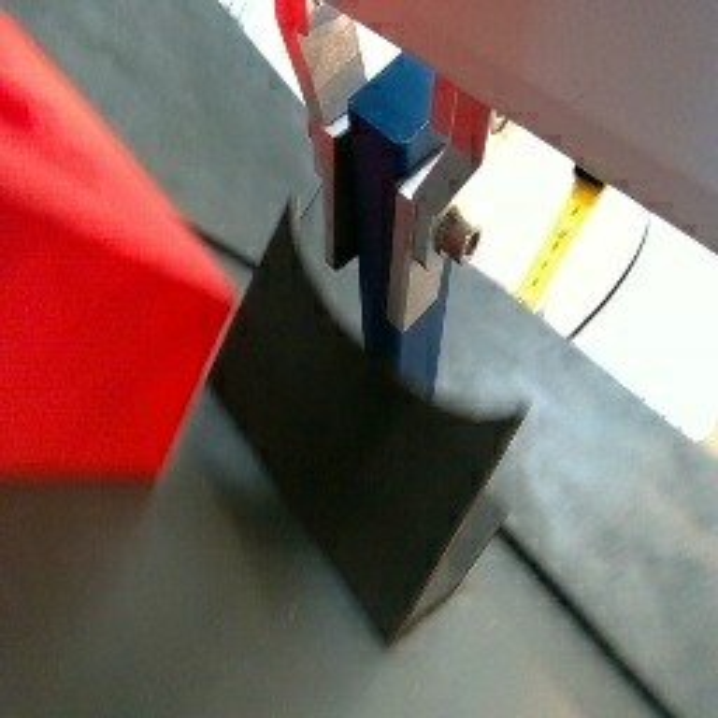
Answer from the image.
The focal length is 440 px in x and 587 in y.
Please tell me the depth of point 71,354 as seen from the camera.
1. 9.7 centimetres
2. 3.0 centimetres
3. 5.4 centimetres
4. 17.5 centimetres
1. 9.7 centimetres
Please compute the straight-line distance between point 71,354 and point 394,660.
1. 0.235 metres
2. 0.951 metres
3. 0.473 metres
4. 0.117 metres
4. 0.117 metres
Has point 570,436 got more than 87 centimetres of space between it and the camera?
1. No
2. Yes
1. No
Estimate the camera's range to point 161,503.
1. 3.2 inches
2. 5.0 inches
2. 5.0 inches
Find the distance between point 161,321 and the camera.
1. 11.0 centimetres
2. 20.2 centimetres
1. 11.0 centimetres
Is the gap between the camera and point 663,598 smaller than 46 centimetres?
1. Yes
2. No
1. Yes
